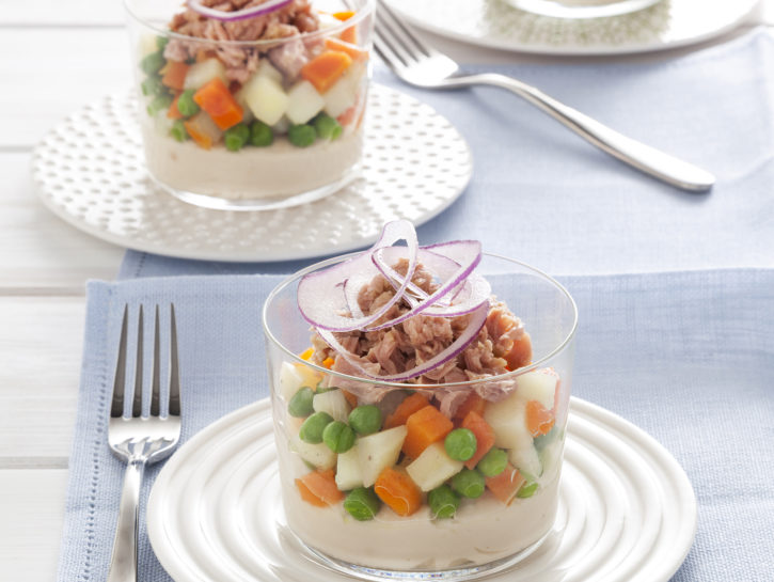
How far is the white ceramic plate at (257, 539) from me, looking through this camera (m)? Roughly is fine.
0.53

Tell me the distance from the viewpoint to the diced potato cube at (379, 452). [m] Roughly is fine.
0.49

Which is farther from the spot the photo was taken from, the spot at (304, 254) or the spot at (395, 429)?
spot at (304, 254)

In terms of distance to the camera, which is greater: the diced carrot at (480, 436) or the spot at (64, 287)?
spot at (64, 287)

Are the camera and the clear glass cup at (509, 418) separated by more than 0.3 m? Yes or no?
Yes

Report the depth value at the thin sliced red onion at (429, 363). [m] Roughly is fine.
0.49

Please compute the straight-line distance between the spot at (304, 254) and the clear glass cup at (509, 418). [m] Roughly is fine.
0.24

